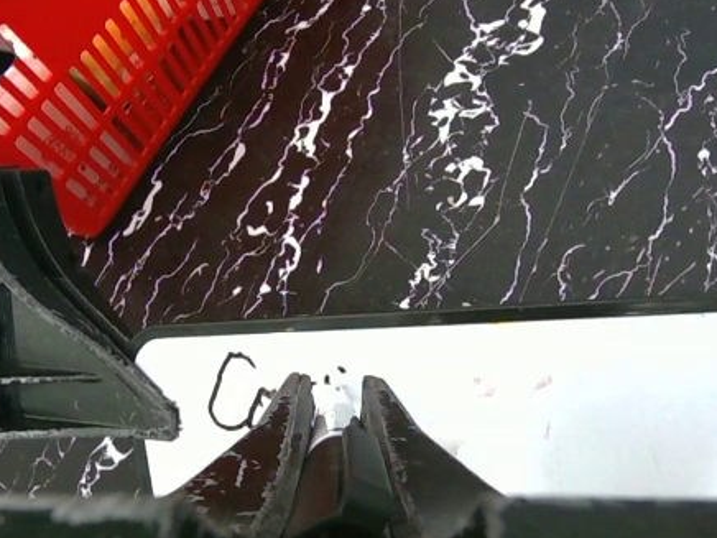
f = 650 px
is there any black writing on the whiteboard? Yes, some black strokes
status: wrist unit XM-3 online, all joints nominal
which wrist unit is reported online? XM-3
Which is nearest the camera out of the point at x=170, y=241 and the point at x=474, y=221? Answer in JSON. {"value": "point at x=474, y=221"}
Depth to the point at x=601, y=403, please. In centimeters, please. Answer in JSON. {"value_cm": 20.3}
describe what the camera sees A gripper holds a marker over a whiteboard with some black strokes on it, on a dark marble-patterned surface with a red plastic basket at the top left.
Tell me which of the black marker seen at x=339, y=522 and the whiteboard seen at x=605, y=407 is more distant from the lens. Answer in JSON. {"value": "whiteboard"}
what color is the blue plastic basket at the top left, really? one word Red
